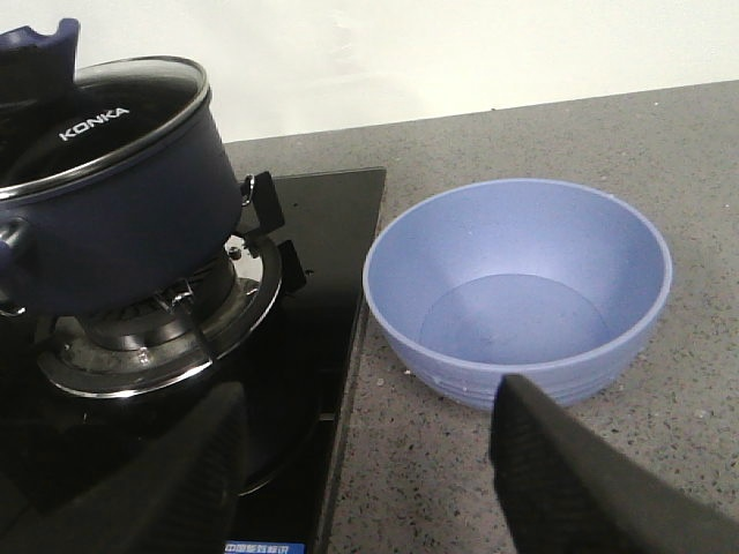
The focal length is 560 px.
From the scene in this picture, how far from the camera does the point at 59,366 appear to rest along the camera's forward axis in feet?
1.24

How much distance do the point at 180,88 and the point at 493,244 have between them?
0.22 metres

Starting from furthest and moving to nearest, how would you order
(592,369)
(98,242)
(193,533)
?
(98,242) > (592,369) > (193,533)

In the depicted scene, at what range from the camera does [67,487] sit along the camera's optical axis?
1.017 feet

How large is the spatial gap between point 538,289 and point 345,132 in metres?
0.32

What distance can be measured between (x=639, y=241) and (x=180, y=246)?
0.25 metres

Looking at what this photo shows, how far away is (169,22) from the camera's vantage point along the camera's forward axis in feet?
1.81

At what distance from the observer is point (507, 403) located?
0.341 ft

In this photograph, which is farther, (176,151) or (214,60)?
(214,60)

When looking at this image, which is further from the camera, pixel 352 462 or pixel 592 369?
pixel 352 462

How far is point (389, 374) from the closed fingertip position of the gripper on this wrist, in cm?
22.2

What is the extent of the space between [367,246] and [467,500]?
215mm

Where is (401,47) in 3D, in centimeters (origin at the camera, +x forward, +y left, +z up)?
(55.5, -2.7, 21.3)

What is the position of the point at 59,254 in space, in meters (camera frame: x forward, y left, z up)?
(0.292, 0.161, 0.005)

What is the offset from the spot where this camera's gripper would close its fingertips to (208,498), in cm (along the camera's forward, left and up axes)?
(-2.8, 2.7, -0.5)

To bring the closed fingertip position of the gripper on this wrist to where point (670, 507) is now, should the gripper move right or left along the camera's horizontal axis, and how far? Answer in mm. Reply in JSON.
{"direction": "right", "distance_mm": 35}

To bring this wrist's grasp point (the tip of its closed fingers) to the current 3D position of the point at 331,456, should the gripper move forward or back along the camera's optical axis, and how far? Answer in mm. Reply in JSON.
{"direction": "forward", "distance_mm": 179}

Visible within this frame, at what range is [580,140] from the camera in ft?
1.67

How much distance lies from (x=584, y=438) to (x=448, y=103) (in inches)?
21.22

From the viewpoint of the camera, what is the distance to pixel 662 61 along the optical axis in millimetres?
549

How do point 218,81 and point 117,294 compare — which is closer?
point 117,294

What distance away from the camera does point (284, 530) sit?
0.27 metres

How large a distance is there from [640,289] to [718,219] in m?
0.15

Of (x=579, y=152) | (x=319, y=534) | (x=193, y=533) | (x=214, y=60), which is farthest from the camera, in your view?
(x=214, y=60)

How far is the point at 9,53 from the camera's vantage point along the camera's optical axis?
0.980ft

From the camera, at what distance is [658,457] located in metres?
0.27

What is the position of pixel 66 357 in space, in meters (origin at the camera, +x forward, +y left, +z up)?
(0.382, 0.206, -0.062)
